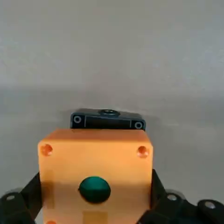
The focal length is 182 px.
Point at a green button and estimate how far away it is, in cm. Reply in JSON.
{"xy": [94, 189], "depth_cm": 12.1}
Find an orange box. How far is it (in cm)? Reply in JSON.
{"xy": [94, 163], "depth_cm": 11.9}
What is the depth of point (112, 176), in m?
0.119
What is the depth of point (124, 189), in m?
0.120
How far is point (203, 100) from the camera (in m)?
0.190
